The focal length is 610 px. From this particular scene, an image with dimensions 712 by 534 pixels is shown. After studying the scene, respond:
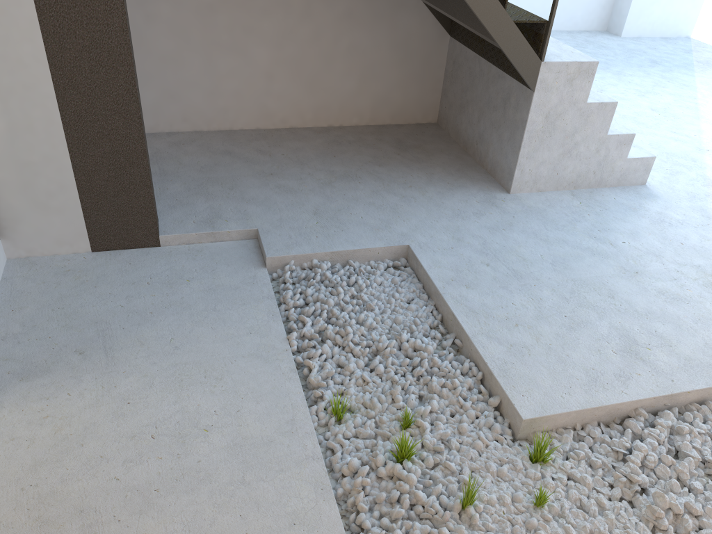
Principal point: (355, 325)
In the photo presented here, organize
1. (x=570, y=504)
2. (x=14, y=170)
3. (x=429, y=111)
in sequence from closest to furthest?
(x=570, y=504)
(x=14, y=170)
(x=429, y=111)

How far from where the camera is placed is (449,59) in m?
4.10

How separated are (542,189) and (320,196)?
1315mm

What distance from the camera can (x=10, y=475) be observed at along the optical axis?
1.88 m

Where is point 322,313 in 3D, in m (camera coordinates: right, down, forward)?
(-0.14, -0.05, 2.61)

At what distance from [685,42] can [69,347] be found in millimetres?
7514

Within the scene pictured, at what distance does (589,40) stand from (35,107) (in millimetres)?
6241

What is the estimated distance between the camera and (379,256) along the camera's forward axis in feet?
9.91

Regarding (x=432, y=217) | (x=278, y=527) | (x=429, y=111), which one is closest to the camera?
(x=278, y=527)

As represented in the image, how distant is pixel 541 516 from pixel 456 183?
2224 mm

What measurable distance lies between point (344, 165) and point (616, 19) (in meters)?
5.22

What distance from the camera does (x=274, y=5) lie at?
12.0 feet

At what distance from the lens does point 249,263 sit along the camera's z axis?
2902 millimetres

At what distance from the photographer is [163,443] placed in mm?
2022

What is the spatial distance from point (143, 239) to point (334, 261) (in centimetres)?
92

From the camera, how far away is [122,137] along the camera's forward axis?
261cm

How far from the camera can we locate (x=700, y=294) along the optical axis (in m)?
2.85

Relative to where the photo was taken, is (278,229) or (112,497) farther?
(278,229)

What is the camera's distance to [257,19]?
12.1 feet

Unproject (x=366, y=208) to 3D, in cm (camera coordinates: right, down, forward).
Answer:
(6, -63, 330)

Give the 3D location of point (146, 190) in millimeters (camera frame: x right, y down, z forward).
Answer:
(-949, -611, 2780)

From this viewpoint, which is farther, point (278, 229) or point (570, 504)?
point (278, 229)

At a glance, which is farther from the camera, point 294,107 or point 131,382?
point 294,107
